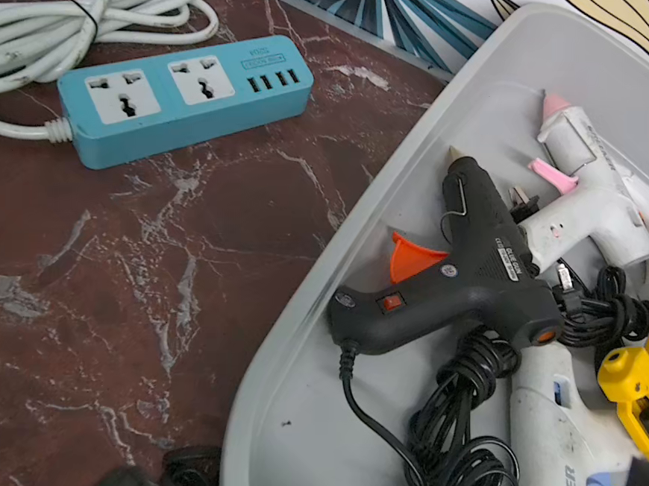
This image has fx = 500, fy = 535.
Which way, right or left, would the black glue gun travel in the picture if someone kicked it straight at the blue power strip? Left.
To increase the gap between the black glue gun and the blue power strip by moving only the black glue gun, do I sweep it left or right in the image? Right.
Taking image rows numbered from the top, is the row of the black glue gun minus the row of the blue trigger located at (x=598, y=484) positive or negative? Negative.
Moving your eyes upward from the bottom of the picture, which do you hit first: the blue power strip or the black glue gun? The black glue gun.
